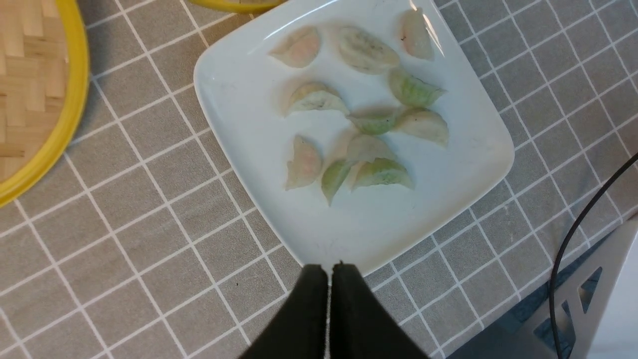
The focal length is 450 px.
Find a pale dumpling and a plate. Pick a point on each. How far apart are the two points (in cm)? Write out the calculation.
Pale dumpling: pixel (304, 166), depth ≈ 38.3 cm
Plate: pixel (380, 217), depth ≈ 39.5 cm
Difference across the image ≈ 7.9 cm
Depth difference = 39.5 - 38.3 = 1.2 cm
Straight-line distance = √(difference across the image² + depth difference²) = √(7.9² + 1.2²) = 8.0 cm
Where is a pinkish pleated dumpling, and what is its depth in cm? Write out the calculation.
Location: (295, 53)
Edges: (283, 63), (318, 34)
Span in pixels = √((318 - 283)² + (63 - 34)²) = 45 px
Actual span ≈ 4.1 cm
Depth = focal length × actual span / span in pixels = 450 × 4.1 / 45 = 41.0 cm
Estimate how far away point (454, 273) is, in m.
0.413
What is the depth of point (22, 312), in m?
0.344
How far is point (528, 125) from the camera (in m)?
0.445
